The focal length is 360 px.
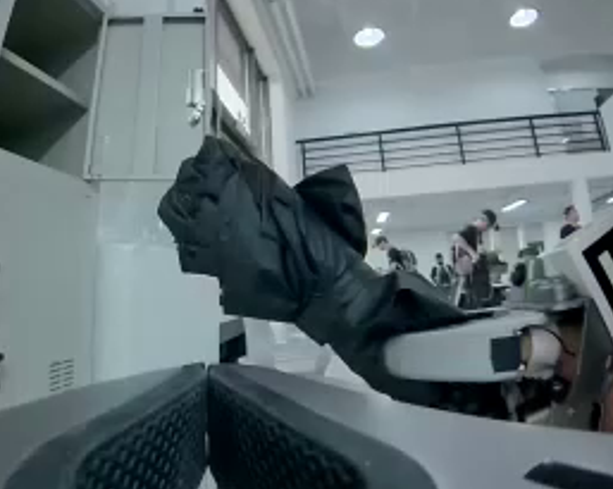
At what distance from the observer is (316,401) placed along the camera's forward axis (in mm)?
93

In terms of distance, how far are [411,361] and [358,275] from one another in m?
0.061

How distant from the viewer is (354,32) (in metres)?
5.070

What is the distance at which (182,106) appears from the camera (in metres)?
0.674

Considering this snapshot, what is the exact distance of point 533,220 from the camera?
5615 millimetres

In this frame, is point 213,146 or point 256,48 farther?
point 256,48

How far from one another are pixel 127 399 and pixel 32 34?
0.956m

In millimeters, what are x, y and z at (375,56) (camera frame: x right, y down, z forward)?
(1262, -3045, 5609)

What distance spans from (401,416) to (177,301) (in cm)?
86.4

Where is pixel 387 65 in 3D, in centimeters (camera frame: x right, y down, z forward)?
(151.1, -301.0, 590.0)

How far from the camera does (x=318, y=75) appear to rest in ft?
20.035

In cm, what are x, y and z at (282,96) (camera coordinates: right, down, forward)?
(-31.6, -242.0, 564.4)

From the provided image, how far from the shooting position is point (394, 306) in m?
0.214

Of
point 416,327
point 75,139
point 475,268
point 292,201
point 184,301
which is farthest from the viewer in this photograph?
point 475,268

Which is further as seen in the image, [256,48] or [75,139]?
[256,48]

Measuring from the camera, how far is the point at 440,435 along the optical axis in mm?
80

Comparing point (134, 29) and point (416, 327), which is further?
point (134, 29)

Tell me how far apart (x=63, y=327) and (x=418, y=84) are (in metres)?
6.636

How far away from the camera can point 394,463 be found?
6.9 cm

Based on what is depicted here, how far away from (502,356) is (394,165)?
619.7 cm

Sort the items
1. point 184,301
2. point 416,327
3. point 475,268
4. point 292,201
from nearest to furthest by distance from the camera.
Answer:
point 416,327, point 292,201, point 184,301, point 475,268

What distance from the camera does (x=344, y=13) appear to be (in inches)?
183.79
